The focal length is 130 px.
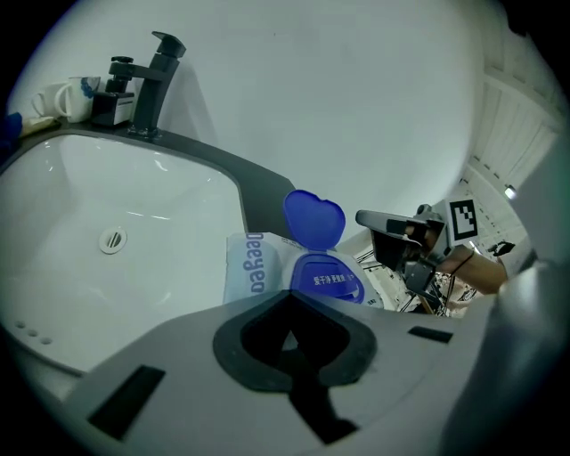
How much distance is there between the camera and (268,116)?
27.9 cm

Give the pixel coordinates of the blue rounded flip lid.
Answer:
[313, 220]

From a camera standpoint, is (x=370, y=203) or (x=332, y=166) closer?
(x=332, y=166)

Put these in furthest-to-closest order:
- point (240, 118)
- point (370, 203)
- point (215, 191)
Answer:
1. point (370, 203)
2. point (240, 118)
3. point (215, 191)

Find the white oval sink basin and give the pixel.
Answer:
(179,206)

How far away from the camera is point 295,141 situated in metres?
0.351

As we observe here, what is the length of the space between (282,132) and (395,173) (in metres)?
0.712

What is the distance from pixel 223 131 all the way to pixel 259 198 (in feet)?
0.676

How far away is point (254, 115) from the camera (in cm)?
26.6

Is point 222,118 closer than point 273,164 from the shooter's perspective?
Yes

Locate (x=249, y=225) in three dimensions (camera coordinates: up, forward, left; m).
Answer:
(0.001, 0.184, 0.050)

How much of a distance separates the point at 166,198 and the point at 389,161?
86.6 cm

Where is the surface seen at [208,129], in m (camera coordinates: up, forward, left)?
(0.231, 0.253, 0.183)

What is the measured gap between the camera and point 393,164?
56.0 cm

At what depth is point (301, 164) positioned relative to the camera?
1.365 ft

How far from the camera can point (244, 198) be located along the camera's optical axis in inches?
8.70

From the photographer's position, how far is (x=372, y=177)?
0.584 metres

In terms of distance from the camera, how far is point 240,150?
320 millimetres

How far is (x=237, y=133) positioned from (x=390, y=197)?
988 millimetres
